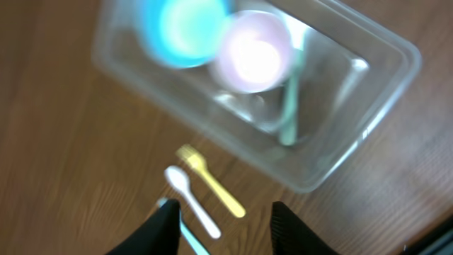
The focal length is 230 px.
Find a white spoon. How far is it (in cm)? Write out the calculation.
Location: (175, 174)
Endpoints: (168, 167), (220, 233)
Apparent size = √((220 - 168)² + (233 - 167)²) = 84 px
True size ≈ 15.6 cm
Depth = focal length · true size / apparent size = 230 · 15.6 / 84 = 42.7 cm
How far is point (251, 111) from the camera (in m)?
0.36
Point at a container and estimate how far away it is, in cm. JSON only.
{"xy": [359, 71], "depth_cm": 30.9}
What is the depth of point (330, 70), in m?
0.32
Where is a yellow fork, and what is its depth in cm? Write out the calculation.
Location: (187, 153)
Endpoints: (182, 147), (245, 214)
Apparent size = √((245 - 182)² + (214 - 147)²) = 92 px
True size ≈ 16.1 cm
Depth = focal length · true size / apparent size = 230 · 16.1 / 92 = 40.3 cm
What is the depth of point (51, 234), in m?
0.55
